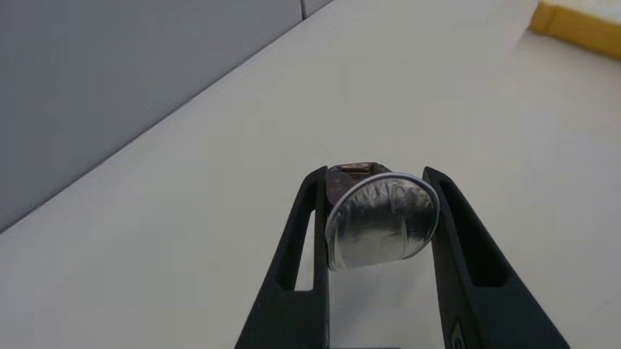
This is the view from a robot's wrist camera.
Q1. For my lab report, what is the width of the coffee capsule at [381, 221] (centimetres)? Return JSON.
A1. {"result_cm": 3}

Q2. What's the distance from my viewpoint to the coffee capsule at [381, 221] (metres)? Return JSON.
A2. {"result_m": 0.10}

